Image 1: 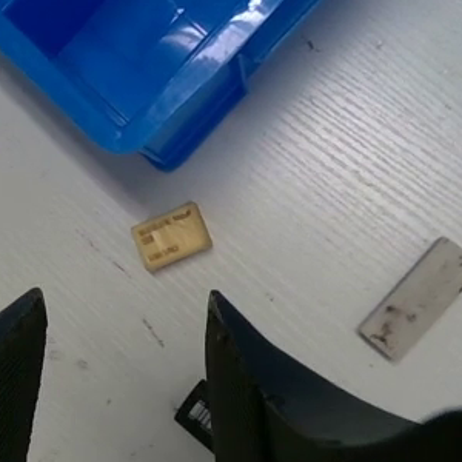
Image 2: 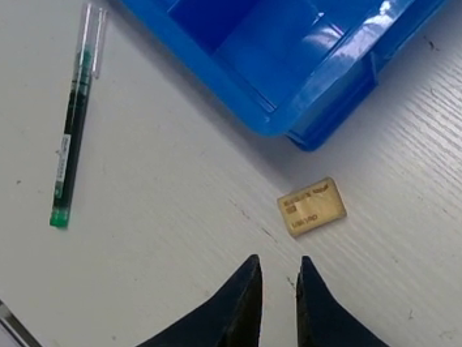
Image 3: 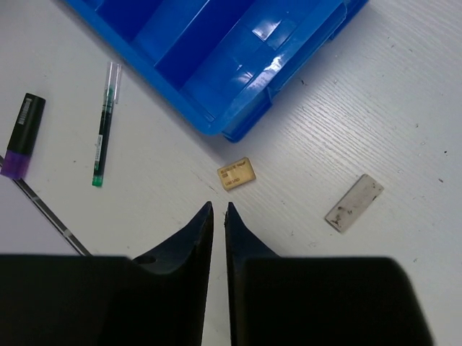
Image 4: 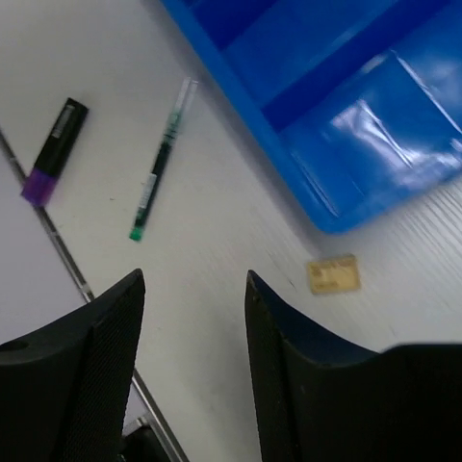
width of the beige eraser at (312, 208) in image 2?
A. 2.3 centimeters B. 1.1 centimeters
A
